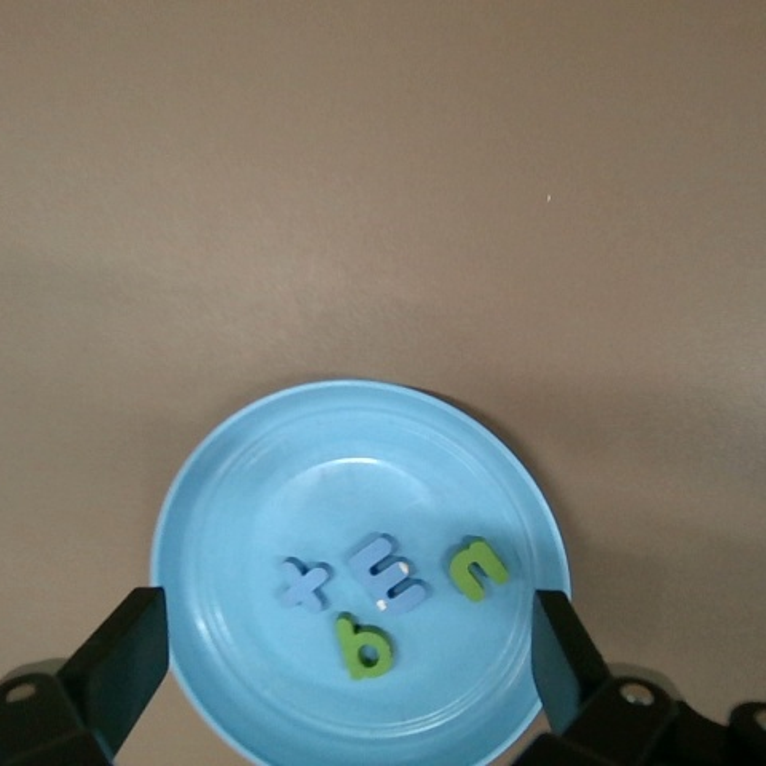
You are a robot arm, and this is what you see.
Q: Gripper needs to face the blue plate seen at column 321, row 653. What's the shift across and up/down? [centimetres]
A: 2.4 centimeters left; 8.5 centimeters down
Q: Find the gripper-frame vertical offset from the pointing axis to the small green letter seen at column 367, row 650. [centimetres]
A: 8.1 centimeters down
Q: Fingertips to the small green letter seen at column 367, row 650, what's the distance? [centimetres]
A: 16.0 centimeters
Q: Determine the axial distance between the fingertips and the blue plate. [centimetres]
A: 14.3 centimeters
